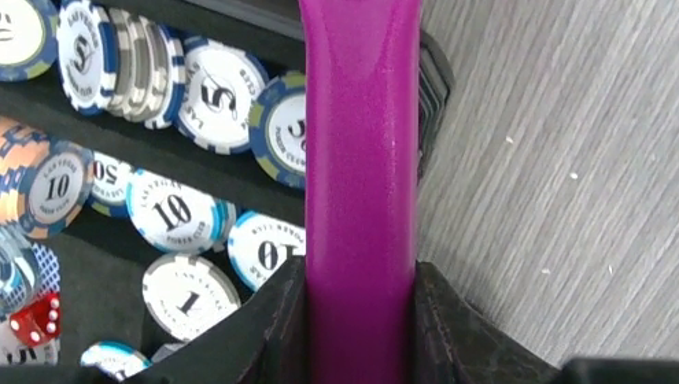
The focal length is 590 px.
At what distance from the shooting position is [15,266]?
250 millimetres

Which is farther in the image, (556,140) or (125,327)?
(125,327)

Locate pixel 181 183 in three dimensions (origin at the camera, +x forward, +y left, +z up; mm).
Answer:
(207, 54, 3)

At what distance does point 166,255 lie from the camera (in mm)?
223

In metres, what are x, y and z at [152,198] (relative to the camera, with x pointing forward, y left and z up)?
(0.230, 0.071, -0.002)

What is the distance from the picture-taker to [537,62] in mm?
206

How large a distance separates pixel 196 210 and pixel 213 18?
76mm

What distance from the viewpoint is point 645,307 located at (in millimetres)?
230

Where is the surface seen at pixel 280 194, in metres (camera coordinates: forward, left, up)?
(0.200, 0.019, -0.001)

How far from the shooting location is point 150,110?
0.20 metres

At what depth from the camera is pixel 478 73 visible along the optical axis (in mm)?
214

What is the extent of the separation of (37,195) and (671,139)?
0.741 ft

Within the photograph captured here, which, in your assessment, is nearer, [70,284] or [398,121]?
[398,121]

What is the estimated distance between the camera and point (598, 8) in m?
0.19

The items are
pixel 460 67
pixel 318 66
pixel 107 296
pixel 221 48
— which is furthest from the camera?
pixel 107 296

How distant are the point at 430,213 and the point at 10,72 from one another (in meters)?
0.17

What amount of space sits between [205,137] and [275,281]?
10.1cm

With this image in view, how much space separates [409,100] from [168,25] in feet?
0.36

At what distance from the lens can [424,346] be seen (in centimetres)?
9.1

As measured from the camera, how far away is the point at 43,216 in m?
0.22

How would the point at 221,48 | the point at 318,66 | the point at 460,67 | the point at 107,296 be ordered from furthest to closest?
the point at 107,296, the point at 460,67, the point at 221,48, the point at 318,66

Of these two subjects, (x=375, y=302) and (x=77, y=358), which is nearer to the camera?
(x=375, y=302)

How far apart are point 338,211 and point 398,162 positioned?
0.048ft
